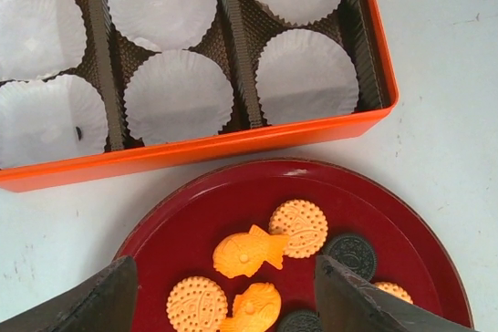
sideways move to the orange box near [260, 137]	1.0 inches to the right.
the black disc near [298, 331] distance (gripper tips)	7.4 inches.
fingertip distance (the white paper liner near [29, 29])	11.7 inches.
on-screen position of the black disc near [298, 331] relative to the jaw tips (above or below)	Below.
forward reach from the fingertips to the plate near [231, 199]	5.5 inches.
